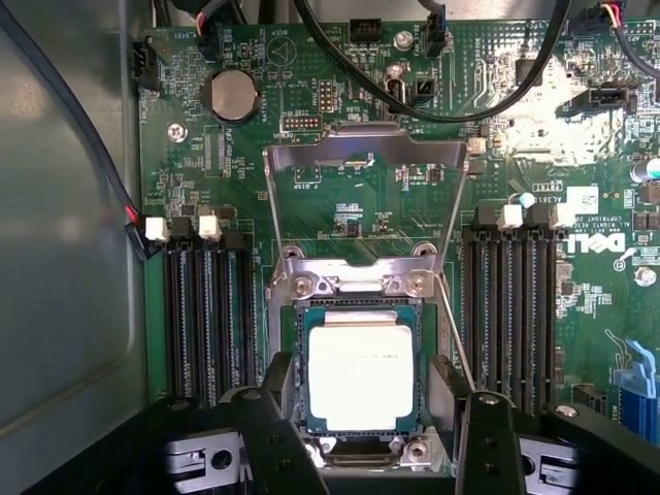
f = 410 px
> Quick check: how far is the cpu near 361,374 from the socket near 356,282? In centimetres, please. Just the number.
3.8
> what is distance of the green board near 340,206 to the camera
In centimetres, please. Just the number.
17.1
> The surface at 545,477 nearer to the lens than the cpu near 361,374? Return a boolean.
true
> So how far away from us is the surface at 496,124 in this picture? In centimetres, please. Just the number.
16.8
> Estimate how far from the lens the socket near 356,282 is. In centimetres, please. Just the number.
16.6
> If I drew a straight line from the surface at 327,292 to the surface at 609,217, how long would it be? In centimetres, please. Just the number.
12.3
